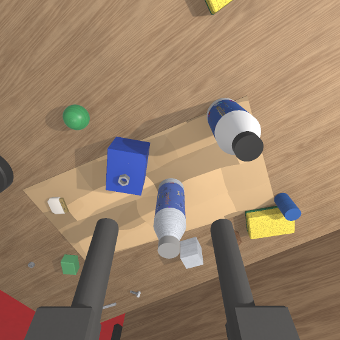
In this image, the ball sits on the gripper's left.
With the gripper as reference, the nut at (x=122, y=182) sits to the left.
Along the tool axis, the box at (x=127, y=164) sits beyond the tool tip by 18cm.
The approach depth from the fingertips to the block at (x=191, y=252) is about 16cm.
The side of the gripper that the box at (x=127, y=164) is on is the left.
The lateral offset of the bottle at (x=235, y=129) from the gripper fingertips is 8cm to the right.
